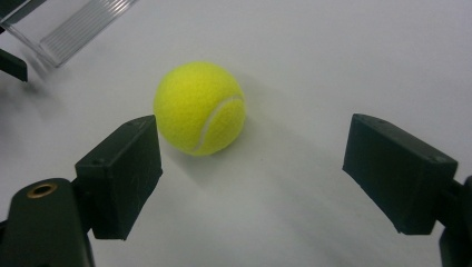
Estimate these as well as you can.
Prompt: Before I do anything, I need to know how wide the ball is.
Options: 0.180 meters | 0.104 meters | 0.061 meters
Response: 0.061 meters

